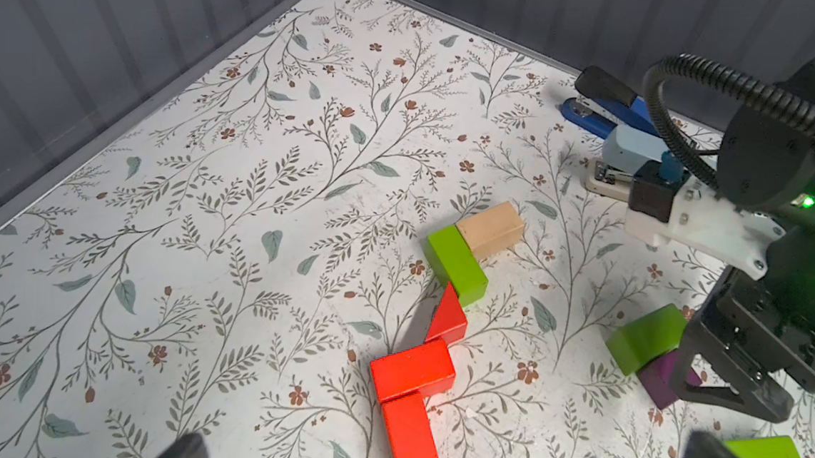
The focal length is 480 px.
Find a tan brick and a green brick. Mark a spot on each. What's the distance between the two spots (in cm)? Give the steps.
Tan brick: pixel (492, 226), depth ≈ 43.9 cm
Green brick: pixel (459, 264), depth ≈ 41.1 cm
Difference across the image ≈ 4.2 cm
Depth difference = 43.9 - 41.1 = 2.8 cm
Total distance = sqrt(difference across the image^2 + depth difference^2) = sqrt(4.2^2 + 2.8^2) = 5.0 cm
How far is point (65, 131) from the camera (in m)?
0.483
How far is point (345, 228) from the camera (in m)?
0.456
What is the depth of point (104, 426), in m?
0.338
